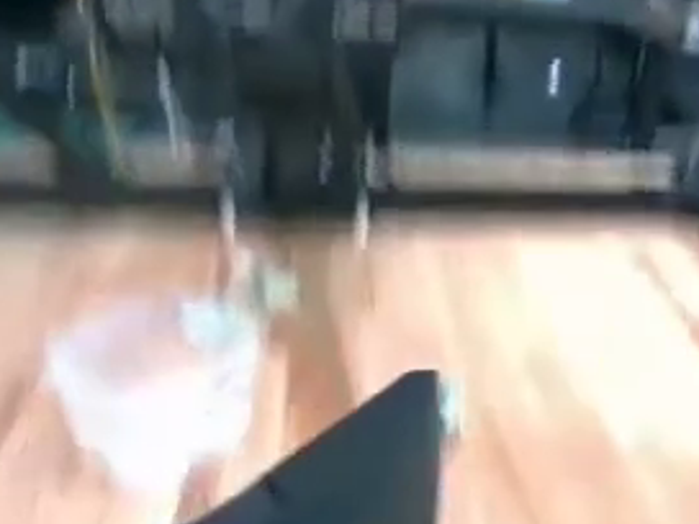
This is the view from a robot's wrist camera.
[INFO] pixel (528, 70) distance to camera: 359.7 centimetres
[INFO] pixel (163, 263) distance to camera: 64.6 centimetres
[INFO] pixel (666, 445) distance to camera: 43.3 centimetres
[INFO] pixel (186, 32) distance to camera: 56.4 centimetres
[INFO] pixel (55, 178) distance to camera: 74.5 centimetres
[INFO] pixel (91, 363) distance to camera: 42.9 centimetres
